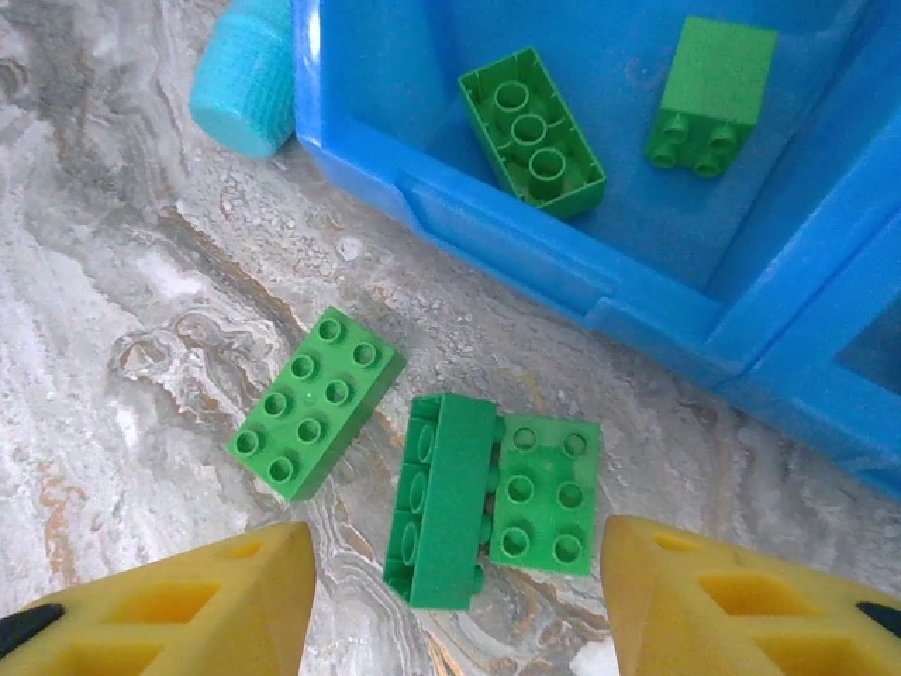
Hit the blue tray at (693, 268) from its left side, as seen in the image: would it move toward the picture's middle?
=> no
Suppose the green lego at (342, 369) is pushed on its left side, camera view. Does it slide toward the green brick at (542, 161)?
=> yes
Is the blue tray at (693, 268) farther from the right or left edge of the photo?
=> left
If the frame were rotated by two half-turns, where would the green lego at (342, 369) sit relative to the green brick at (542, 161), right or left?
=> left
